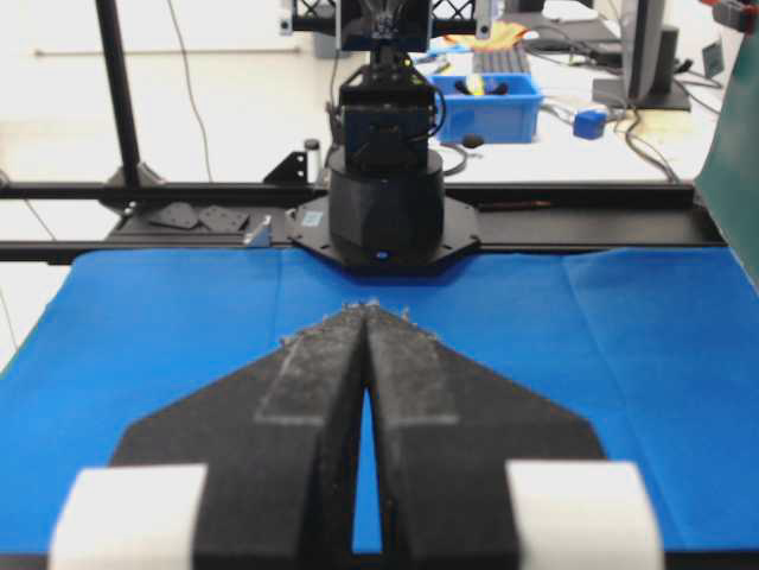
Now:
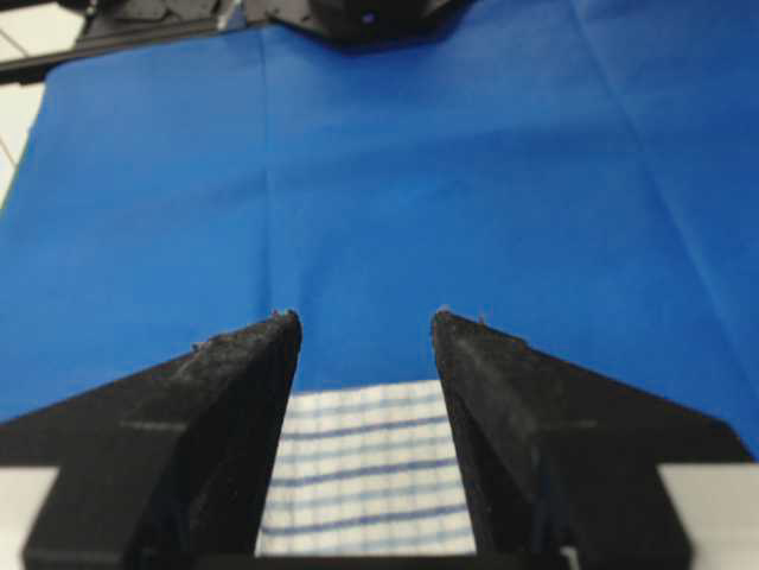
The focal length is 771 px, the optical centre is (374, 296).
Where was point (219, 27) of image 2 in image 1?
[245, 243]
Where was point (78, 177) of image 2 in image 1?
[85, 353]
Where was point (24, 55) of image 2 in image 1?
[52, 238]
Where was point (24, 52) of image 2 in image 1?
[52, 236]
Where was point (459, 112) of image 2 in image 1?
[455, 347]
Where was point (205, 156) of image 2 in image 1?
[211, 351]
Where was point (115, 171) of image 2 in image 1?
[122, 352]
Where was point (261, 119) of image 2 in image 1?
[269, 326]
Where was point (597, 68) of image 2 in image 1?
[585, 327]
